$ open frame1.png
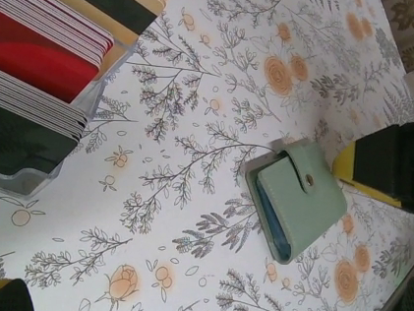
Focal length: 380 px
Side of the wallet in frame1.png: right.
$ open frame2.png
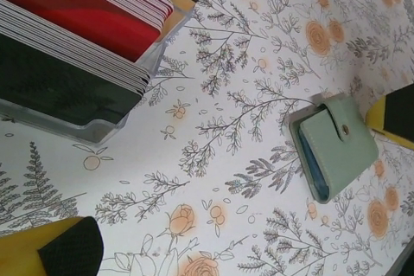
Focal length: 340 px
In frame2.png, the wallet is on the right.
